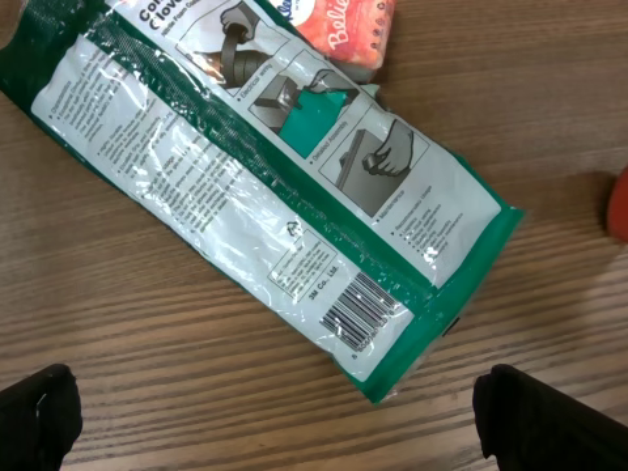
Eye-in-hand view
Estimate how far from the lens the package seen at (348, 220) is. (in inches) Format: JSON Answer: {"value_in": 8.8}
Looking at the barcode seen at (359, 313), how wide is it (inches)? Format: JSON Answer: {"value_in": 1.4}
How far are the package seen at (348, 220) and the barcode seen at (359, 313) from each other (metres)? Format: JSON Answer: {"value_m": 0.051}
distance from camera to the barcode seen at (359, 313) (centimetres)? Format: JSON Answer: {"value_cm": 23.2}
